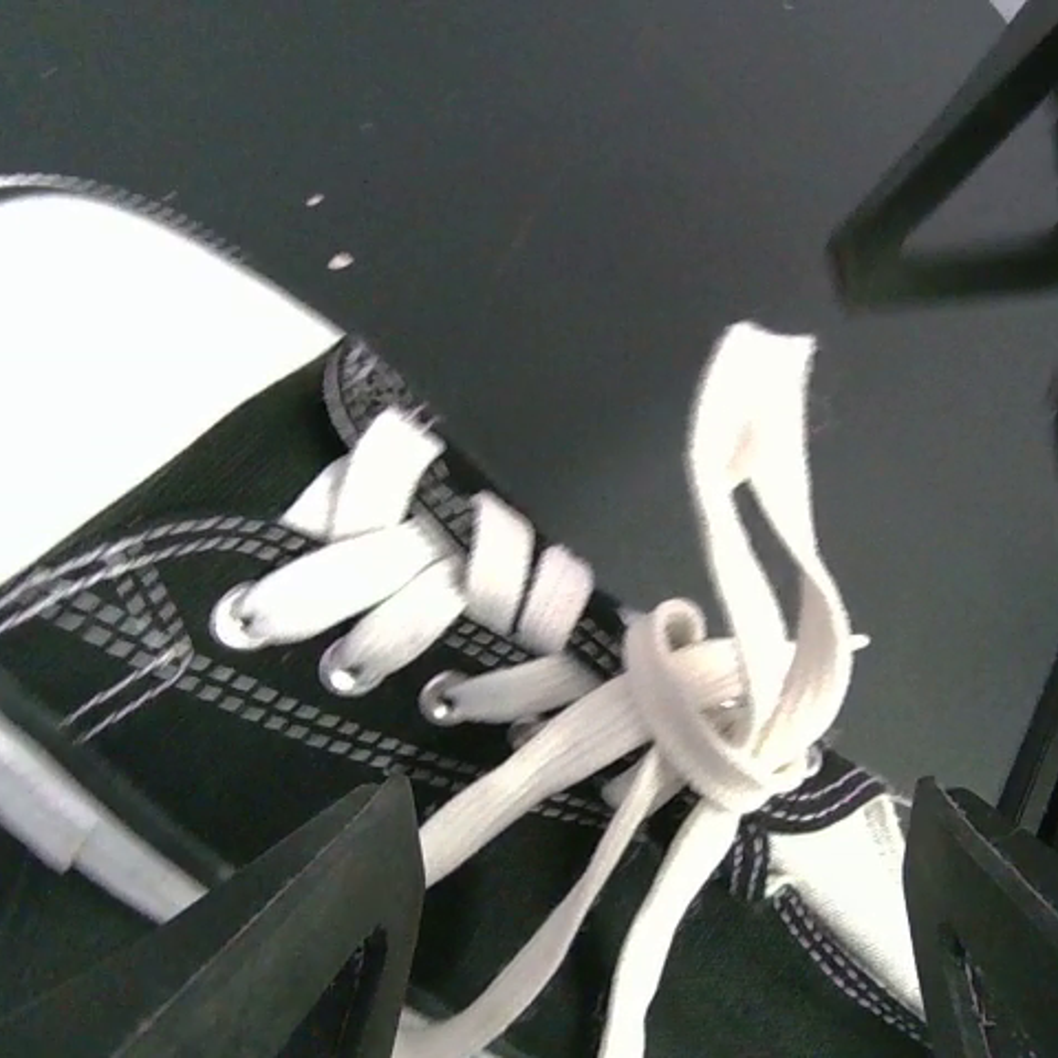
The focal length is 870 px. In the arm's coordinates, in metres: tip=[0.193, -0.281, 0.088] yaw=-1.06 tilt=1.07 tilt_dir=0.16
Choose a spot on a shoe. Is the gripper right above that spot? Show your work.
Shoe: at (261, 600)
Spot straight below the gripper: (476, 890)
Error right in the image ≈ -0.043 m
Error up in the image ≈ 0.034 m
Image right, in the arm's axes = (cos(yaw), sin(yaw)) = (cos(-1.06), sin(-1.06)) = (0.489, -0.872)
Image up, in the arm's axes = (-sin(yaw), cos(yaw)) = (0.872, 0.489)
Move = error right × image right + error up × image up = -0.043 × (0.489, -0.872) + 0.034 × (0.872, 0.489) = (0.009, 0.054) m
Target = tip + move = (0.193, -0.281) + (0.009, 0.054) = (0.202, -0.227) m
Distance to move = √(0.009² + 0.054²) = 0.055 m
Lined up (within 0.02 m)? 0.055 ≥ 0.02, so no
